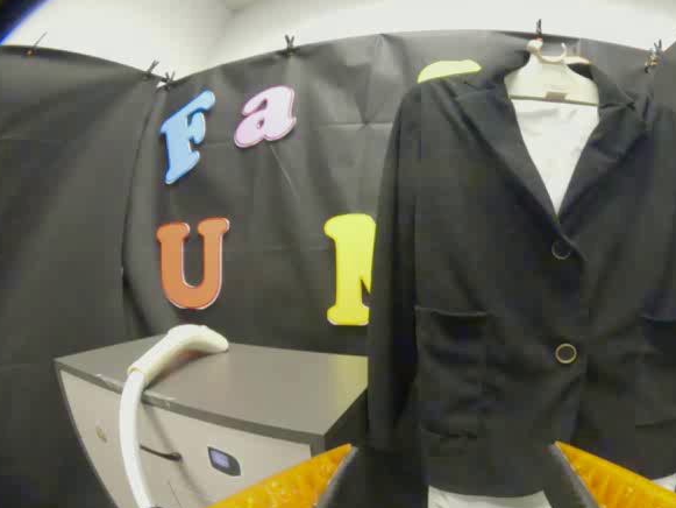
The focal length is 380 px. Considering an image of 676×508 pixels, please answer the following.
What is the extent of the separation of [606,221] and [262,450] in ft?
1.559

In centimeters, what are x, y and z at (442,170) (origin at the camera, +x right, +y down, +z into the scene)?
(11.4, -11.2, 41.3)

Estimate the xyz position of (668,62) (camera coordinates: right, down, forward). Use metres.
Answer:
(0.746, -0.637, 0.549)

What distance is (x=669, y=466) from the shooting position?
24.7 cm

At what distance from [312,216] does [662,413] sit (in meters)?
0.875

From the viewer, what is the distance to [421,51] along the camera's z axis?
3.005 feet

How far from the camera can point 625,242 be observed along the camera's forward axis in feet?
1.050

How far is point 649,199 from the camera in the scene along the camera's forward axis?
1.037 feet

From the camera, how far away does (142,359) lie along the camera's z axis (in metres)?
0.461

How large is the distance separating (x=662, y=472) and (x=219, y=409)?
1.820ft

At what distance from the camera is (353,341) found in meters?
0.948

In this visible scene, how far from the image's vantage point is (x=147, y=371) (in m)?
0.445

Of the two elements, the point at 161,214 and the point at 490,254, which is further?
the point at 161,214

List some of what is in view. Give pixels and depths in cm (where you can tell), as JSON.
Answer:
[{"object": "grey cabinet", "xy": [250, 393], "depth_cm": 43.9}, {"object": "black jacket", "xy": [548, 287], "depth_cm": 34.6}, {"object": "pale hanger", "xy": [552, 79]}, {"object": "white shirt", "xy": [556, 141], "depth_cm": 37.9}]

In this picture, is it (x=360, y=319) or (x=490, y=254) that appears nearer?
(x=490, y=254)

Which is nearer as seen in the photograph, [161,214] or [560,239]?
[560,239]

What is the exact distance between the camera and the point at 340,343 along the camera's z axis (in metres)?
0.955

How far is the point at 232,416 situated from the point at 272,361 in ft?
0.784
